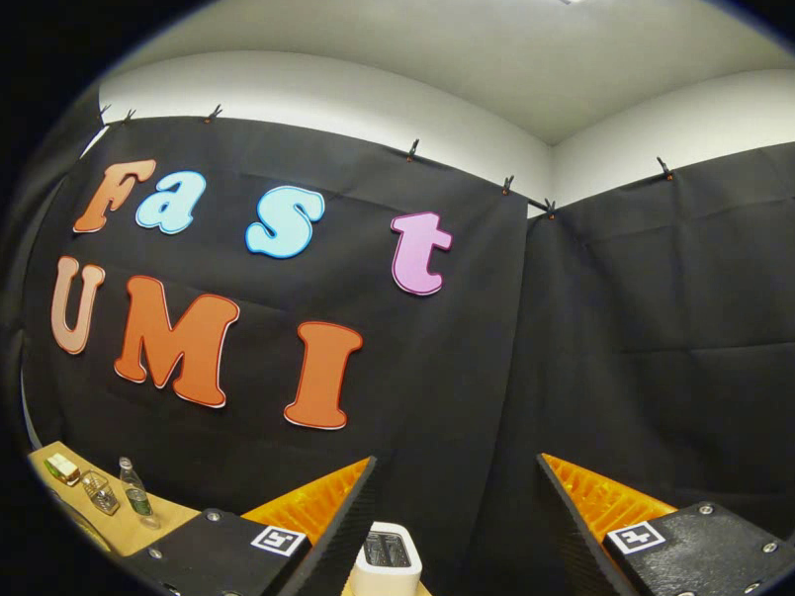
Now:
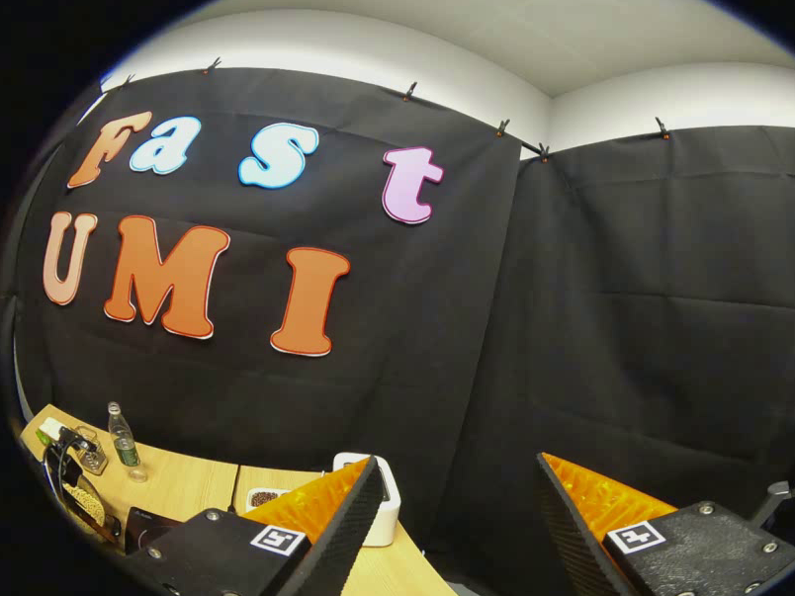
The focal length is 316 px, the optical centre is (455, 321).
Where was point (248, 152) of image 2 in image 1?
[254, 217]
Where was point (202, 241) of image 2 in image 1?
[211, 311]
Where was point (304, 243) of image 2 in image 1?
[314, 317]
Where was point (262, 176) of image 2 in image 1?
[269, 244]
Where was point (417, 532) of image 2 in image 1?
[439, 587]
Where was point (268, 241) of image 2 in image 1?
[278, 314]
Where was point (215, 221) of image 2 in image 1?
[223, 290]
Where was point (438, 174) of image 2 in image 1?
[447, 241]
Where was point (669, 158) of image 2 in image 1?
[676, 201]
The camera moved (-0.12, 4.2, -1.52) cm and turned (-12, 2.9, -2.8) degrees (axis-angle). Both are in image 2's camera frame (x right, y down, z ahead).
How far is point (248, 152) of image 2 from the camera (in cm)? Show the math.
In image 1: (254, 217)
Lens distortion: too large to triangulate
Depth ≈ 63.1 cm
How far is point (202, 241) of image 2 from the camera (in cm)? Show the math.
In image 1: (211, 311)
Lens distortion: too large to triangulate
Depth ≈ 60.1 cm
